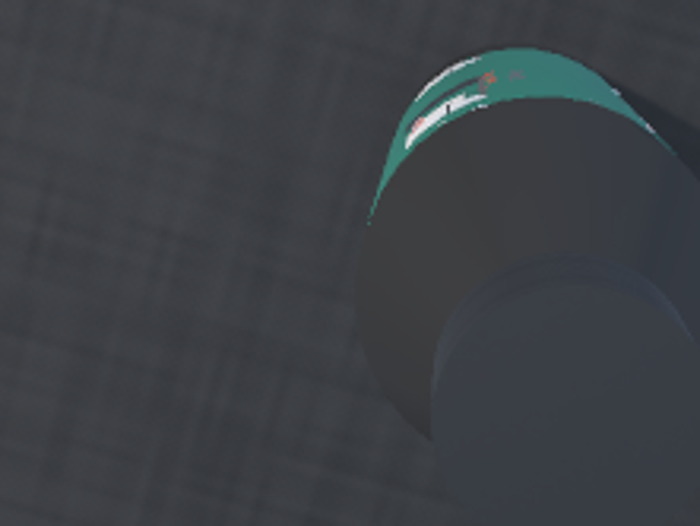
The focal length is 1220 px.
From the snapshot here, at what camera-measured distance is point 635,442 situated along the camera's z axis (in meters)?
0.127

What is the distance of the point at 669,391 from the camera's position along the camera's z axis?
0.412 ft

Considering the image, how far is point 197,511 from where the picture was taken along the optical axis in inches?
11.47

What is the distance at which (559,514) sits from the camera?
0.427 ft

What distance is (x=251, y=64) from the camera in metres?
0.262

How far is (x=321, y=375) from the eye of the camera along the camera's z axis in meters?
0.280

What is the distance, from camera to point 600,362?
125mm

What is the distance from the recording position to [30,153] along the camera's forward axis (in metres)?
0.272

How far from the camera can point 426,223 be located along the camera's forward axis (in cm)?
15.6
